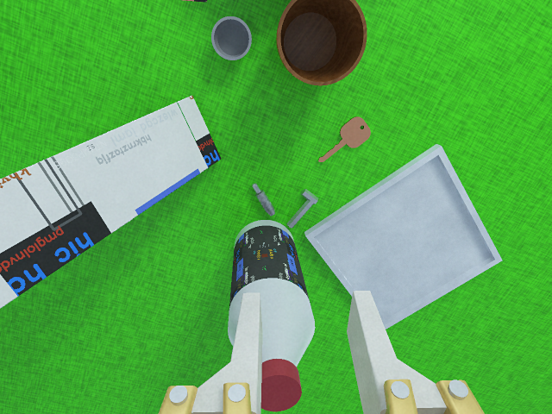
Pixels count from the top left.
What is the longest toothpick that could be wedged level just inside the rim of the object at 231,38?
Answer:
29 millimetres
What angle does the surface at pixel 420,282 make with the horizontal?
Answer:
0°
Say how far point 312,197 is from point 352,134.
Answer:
75 millimetres
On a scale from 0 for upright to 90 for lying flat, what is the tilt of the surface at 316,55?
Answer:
90°
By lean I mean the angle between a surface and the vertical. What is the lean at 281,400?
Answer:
90°
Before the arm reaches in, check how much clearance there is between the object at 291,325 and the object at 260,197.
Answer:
7 millimetres
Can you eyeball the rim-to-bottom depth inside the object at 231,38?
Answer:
17 millimetres
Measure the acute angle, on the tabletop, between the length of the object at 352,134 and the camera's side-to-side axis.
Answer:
39°
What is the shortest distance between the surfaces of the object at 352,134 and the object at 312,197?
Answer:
30 millimetres
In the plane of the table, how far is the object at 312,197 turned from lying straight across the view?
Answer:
51°
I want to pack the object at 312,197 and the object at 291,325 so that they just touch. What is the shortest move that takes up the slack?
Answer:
4 millimetres
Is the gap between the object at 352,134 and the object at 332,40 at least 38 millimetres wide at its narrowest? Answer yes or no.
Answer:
yes
